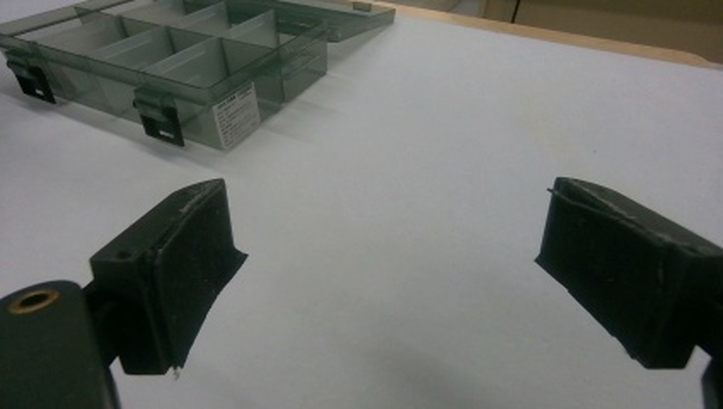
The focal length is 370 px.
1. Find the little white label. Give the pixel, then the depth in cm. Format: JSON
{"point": [237, 115], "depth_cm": 21.9}
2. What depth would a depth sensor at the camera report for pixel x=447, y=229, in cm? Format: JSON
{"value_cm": 18.0}
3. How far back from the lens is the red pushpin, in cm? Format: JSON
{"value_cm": null}
